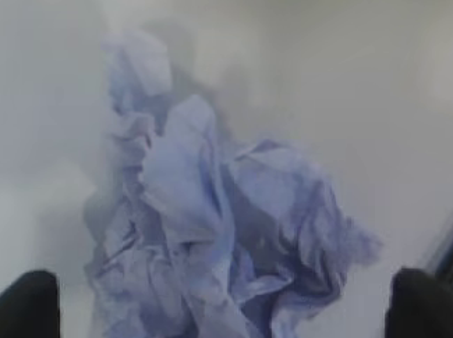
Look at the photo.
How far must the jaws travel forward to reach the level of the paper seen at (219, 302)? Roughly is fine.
3 centimetres
